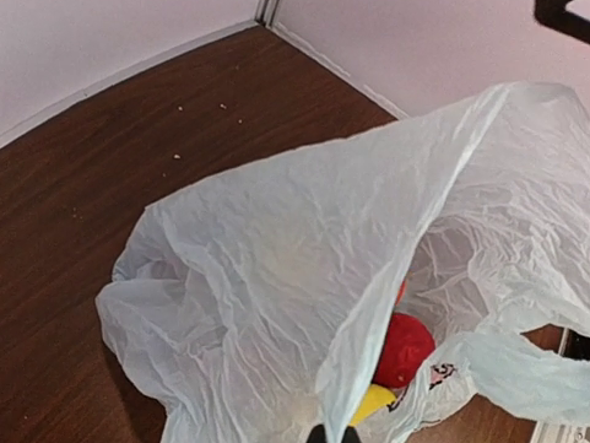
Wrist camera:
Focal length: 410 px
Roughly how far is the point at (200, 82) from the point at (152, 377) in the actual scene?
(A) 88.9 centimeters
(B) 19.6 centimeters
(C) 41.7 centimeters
(C)
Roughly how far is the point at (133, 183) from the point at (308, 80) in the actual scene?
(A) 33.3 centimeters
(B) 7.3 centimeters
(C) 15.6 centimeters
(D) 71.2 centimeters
(A)
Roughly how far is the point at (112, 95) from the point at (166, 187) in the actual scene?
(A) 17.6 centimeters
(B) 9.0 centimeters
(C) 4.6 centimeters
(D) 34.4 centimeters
(A)
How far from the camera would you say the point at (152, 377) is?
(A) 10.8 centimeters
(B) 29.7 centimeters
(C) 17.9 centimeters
(B)
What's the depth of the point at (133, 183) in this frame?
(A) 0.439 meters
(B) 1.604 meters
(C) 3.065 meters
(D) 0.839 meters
(A)
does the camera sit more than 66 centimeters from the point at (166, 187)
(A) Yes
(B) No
(B)
